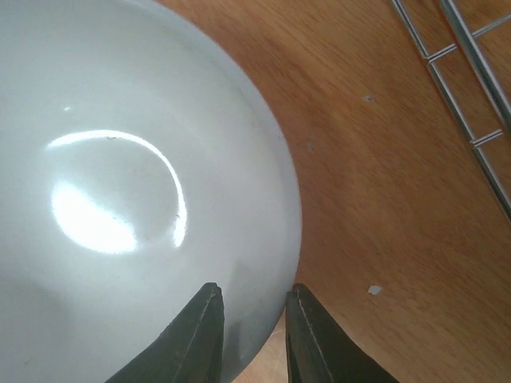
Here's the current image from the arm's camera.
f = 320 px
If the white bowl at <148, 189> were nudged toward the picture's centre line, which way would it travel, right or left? right
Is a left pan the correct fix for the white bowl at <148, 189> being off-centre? yes
